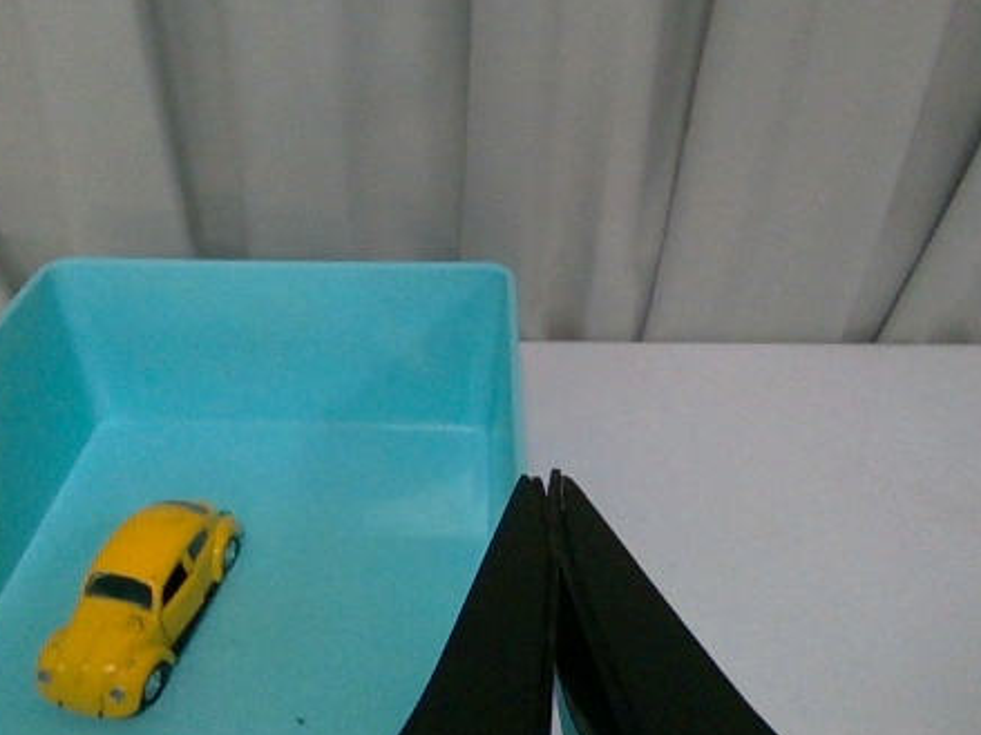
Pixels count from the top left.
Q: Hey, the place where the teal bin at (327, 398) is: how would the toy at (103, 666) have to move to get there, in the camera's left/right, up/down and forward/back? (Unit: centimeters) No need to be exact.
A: right: 6 centimeters, up: 8 centimeters, forward: 16 centimeters
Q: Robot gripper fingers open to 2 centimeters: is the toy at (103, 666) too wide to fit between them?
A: yes
